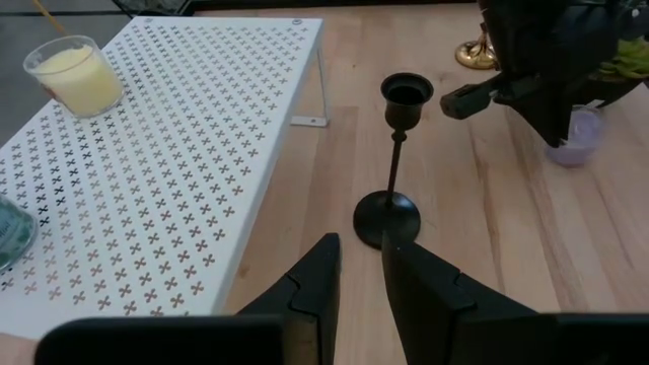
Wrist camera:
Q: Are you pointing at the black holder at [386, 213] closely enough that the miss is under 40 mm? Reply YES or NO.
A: NO
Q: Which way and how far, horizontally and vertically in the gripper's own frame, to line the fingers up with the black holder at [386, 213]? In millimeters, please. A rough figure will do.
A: 50 to the right / 85 down
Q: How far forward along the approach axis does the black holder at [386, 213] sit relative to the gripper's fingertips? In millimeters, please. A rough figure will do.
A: 209
